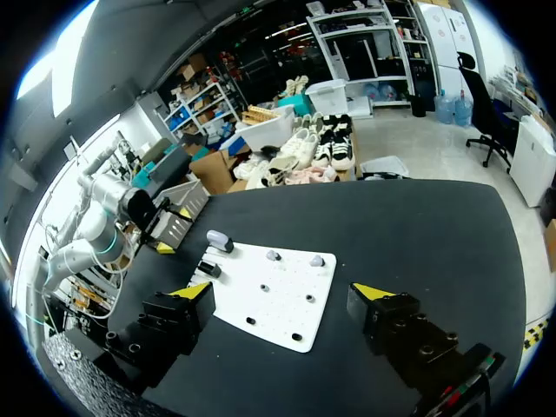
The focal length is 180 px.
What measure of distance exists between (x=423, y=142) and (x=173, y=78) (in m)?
5.25

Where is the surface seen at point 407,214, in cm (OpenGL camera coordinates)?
(22.4, 0.7, -27.4)

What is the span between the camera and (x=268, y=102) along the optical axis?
1683 mm

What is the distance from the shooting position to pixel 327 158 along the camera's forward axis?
83.9 centimetres

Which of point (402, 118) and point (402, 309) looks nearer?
point (402, 309)

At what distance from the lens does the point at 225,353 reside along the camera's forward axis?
0.24 m

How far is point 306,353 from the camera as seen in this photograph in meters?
0.20

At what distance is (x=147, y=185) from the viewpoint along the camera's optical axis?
5.151 feet

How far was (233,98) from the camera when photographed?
293.1 cm

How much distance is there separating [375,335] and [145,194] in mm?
448

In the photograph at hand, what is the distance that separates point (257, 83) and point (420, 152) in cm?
330.0

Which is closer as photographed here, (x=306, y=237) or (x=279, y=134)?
(x=306, y=237)

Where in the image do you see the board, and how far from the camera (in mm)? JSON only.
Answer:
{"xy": [278, 300], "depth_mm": 265}

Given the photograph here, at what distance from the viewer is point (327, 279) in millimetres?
258

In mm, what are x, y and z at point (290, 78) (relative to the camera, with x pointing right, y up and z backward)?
(165, 2672, -2764)

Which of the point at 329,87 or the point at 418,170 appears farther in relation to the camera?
the point at 418,170

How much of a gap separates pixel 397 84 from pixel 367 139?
4.297ft

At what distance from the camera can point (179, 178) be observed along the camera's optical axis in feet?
4.45
